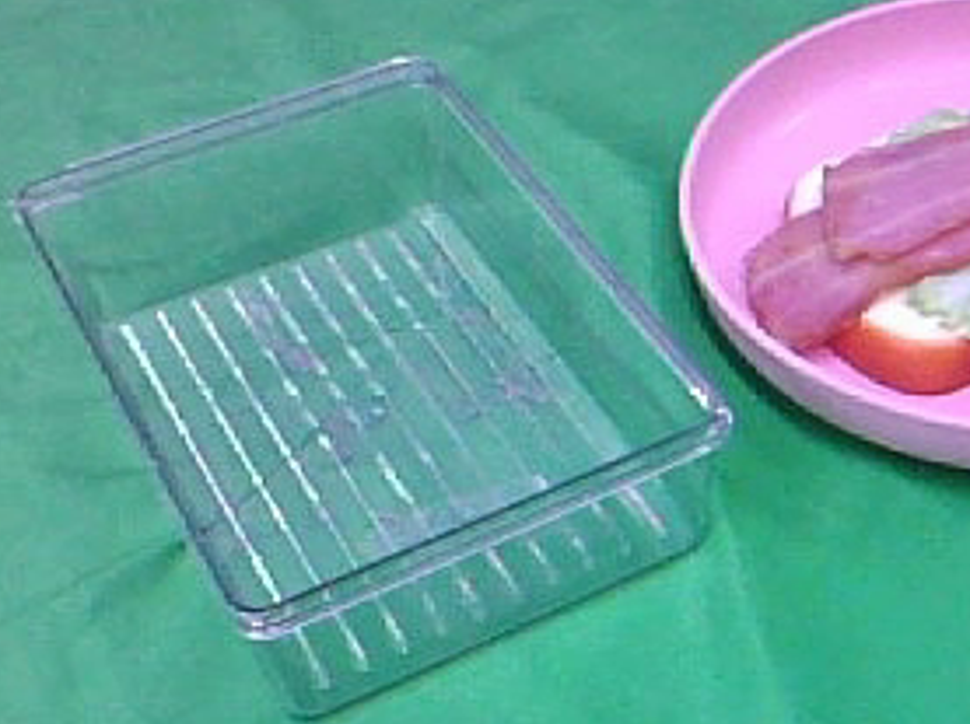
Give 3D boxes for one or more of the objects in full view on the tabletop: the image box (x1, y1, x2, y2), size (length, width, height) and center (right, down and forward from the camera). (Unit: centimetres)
1. clear plastic tray: [14, 59, 732, 717], [19.3, 13.3, 4.9], [-3.1, 0.0, 49.8] cm

